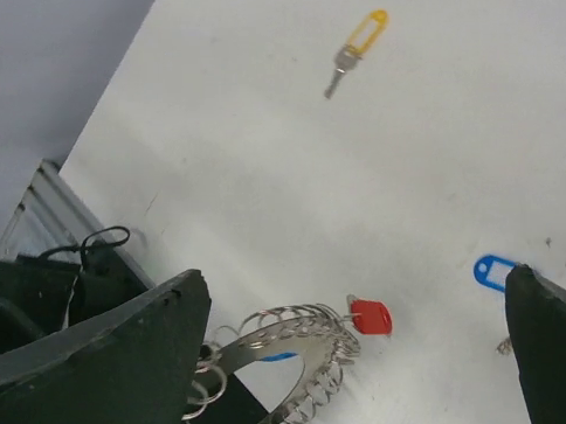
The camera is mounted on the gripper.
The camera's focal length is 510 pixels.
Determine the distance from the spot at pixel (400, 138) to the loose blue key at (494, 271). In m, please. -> 0.135 m
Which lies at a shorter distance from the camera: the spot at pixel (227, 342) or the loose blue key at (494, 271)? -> the loose blue key at (494, 271)
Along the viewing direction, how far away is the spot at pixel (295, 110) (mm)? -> 485 mm
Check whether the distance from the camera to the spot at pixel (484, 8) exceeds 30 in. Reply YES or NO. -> NO
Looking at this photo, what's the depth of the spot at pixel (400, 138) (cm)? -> 40.5 cm
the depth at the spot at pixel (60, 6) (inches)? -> 27.3 in
